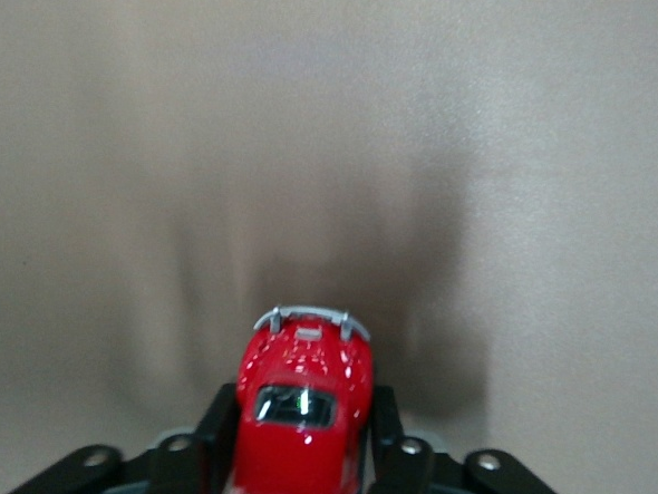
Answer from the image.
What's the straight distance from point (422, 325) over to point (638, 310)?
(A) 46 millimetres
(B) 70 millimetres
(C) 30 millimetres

B

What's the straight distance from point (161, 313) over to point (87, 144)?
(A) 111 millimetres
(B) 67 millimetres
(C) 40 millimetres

B

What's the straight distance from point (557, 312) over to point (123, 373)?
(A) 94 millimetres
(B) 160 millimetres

B

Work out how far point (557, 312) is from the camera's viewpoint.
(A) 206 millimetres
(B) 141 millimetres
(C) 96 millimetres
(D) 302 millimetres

B

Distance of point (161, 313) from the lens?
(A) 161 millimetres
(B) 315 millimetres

A

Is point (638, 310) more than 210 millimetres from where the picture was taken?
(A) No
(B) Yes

A

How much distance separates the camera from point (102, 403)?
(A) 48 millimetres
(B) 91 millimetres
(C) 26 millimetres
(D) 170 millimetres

D

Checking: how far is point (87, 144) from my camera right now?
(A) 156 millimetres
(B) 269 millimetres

A

